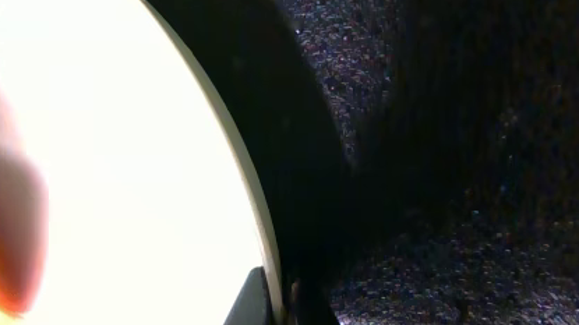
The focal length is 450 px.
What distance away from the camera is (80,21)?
0.327ft

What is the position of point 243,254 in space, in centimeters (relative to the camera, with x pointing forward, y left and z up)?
(10.1, 1.0, -2.0)

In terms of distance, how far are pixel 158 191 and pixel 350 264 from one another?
46 mm

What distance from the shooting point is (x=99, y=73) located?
0.10 metres

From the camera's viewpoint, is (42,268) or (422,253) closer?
(422,253)

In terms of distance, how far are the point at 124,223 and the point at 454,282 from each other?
0.246ft

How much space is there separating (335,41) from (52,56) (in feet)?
0.23

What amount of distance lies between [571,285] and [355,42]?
0.185 ft

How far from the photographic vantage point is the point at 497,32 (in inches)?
2.95

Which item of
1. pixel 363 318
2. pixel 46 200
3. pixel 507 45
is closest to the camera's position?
pixel 507 45

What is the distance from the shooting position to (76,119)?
107 mm

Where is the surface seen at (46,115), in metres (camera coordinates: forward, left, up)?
(0.110, 0.061, 0.012)

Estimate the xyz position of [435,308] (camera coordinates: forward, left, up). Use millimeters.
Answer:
(90, -28, -28)

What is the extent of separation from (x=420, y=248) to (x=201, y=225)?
4.7cm

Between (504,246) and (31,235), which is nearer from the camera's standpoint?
(504,246)

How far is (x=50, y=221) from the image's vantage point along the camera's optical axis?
0.387ft

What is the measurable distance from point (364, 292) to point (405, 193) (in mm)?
23

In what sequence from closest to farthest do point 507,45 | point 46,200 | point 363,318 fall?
point 507,45
point 363,318
point 46,200

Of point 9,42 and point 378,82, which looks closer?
point 378,82

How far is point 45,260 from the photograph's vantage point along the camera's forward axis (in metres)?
0.12

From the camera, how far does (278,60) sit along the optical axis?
0.09 m

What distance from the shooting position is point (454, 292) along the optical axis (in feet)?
0.29

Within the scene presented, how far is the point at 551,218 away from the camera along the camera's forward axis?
0.08m
